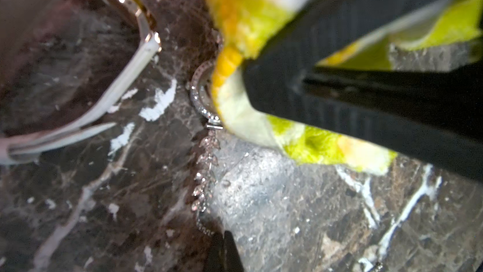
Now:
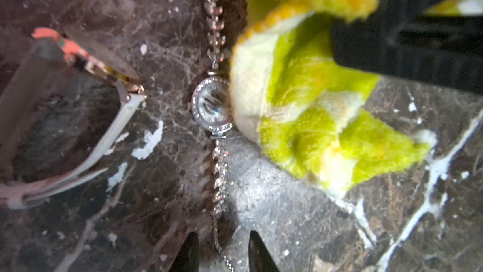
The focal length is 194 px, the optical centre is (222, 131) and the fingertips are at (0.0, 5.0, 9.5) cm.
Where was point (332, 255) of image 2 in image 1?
[340, 233]
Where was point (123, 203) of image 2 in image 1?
[127, 170]
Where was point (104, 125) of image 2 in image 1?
[109, 77]
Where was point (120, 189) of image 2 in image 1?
[125, 153]
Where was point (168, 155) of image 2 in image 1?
[180, 119]
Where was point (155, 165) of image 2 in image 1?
[165, 129]
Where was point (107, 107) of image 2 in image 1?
[113, 57]
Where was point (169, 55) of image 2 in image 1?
[187, 7]
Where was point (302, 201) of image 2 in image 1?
[314, 177]
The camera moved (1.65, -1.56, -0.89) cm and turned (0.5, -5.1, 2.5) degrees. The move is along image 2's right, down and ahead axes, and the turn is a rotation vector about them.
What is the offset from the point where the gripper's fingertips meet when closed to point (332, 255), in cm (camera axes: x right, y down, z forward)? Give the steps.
Match in image 1: (340, 233)
Lens distortion: small
Without the rotation = (340, 233) rotated by (-0.5, 5.1, -2.5) degrees = (371, 236)
Parallax in x = 371 - 332 = 39 px
Pixels from centre = 371 - 222 = 149 px
Depth = (focal length · move right - pixels from centre · move ahead) / parallax = (194 · 1.65 - 149 · (-0.89)) / 39 = (320.1 - (-132.61)) / 39 = 452.71 / 39 = 11.6 cm
Right of the camera ≈ 6.6 cm
Down from the camera ≈ 6.9 cm
From the fingertips = (right, down, depth) - fingertips = (6.6, 6.9, 11.6) - (0.0, 5.0, 9.5) = (6.6, 1.9, 2.1) cm
Would the fingertips close on that exact spot? no
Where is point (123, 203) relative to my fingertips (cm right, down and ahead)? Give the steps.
Match in image 1: (127, 170)
Lens distortion: small
Without the rotation = (127, 170) rotated by (-0.5, 5.1, -2.5) degrees = (149, 174)
Parallax in y = 174 - 203 = -29 px
Pixels from centre = 174 - 131 = 43 px
Depth = (focal length · move down - pixels from centre · move ahead) / parallax = (194 · (-1.56) - 43 · (-0.89)) / (-29) = (-302.64 - (-38.27)) / (-29) = -264.37 / (-29) = 9.1 cm
Right of the camera ≈ -4.7 cm
Down from the camera ≈ 3.2 cm
From the fingertips = (right, down, depth) - fingertips = (-4.7, 3.2, 9.1) - (0.0, 5.0, 9.5) = (-4.7, -1.8, -0.4) cm
Would the fingertips close on that exact spot? no
